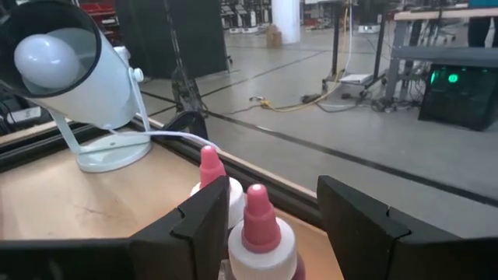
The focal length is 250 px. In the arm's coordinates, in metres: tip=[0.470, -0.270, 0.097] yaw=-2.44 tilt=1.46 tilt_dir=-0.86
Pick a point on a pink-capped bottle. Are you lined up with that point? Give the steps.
Pink-capped bottle: pixel (261, 232)
Where the gripper would land, going straight down: below the picture
Gap right in the picture ~ -0.006 m
Gap up in the picture ~ -0.022 m (as if seen from straight overhead; perspective puts the point's pixel above the landing spot)
Picture right, in the arm's axes = (cos(yaw), sin(yaw)) = (cos(-2.44), sin(-2.44)) = (-0.764, -0.645)
Picture up, in the arm's axes = (-sin(yaw), cos(yaw)) = (0.645, -0.764)
Move = gap right * picture right + gap up * picture up = -0.006 * (-0.764, -0.645) + (-0.022) * (0.645, -0.764) = (-0.010, 0.021) m
Target = tip + move = (0.470, -0.270) + (-0.010, 0.021) = (0.460, -0.249) m
Length of the move = sqrt((-0.010)**2 + 0.021**2) = 0.023 m
Lined up (within 0.02 m)? 0.023 >= 0.02, so no
